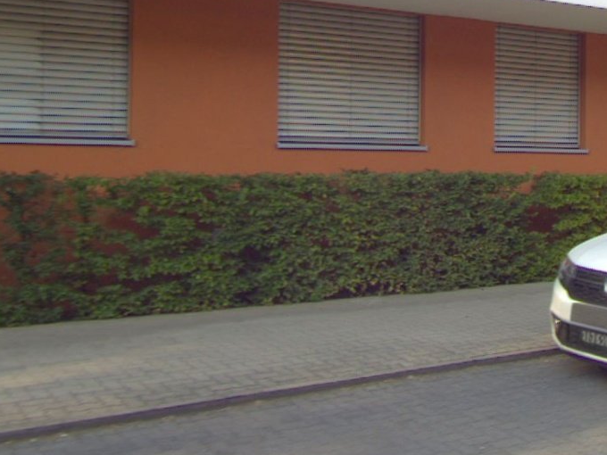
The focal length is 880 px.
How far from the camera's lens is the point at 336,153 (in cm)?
996

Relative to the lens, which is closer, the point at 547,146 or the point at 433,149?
the point at 433,149

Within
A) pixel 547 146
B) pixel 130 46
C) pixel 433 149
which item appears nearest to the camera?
pixel 130 46

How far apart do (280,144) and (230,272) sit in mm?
1462

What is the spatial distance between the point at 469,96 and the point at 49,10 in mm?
4982

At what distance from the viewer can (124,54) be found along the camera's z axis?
8.85 m

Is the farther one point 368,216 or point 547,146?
point 547,146

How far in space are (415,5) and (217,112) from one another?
8.71ft

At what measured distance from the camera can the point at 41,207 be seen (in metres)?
8.23

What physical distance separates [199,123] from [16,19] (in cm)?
200

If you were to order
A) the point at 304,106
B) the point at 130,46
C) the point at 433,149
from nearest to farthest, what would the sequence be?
the point at 130,46 → the point at 304,106 → the point at 433,149

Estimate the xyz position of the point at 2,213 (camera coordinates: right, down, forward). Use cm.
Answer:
(-275, -14, 843)

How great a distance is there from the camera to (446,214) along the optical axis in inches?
386

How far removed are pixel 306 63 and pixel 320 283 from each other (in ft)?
7.99

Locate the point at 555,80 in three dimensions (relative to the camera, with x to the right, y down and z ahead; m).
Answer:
(3.40, -1.89, 11.48)

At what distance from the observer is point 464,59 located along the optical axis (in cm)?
1065

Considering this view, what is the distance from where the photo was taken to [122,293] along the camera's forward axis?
354 inches

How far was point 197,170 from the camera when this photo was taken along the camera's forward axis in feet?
30.4

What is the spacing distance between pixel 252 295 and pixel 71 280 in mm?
1730

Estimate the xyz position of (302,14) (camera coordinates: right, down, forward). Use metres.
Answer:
(-0.01, -2.31, 9.81)

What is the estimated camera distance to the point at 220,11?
927 cm

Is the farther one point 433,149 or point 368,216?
point 433,149

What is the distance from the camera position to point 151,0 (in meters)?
8.91
